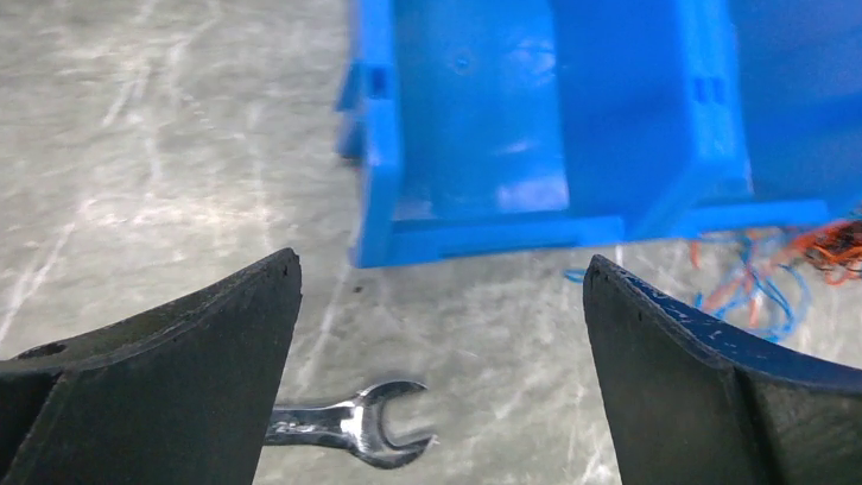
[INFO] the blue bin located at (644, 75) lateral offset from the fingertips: Right: 93 millimeters.
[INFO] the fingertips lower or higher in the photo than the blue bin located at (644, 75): Lower.
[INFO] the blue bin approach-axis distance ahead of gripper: 125 millimeters.
